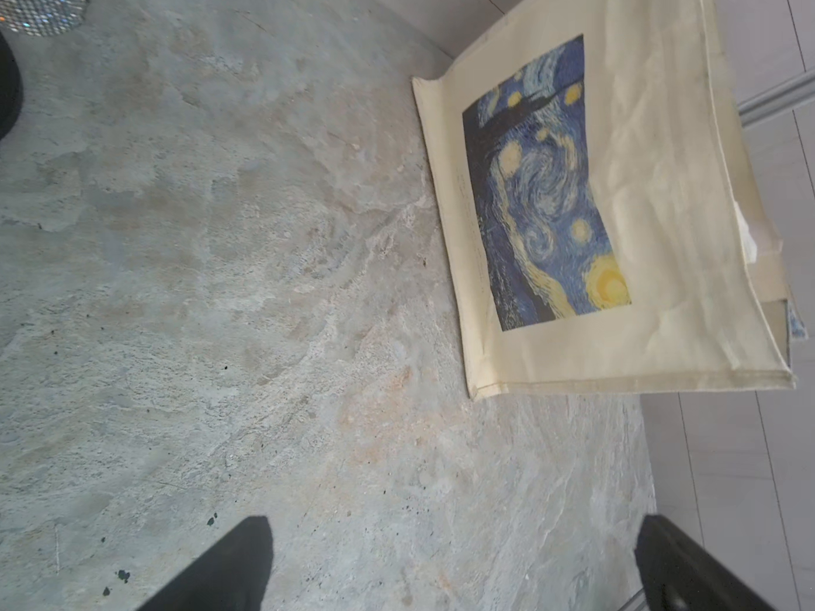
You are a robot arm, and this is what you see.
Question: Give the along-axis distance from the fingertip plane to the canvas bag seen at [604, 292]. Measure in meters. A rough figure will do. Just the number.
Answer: 0.22

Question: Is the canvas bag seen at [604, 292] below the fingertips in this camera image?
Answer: no

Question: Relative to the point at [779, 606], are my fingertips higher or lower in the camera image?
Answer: higher

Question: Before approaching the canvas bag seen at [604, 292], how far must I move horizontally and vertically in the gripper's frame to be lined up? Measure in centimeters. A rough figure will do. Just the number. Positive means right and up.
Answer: (12, -4)

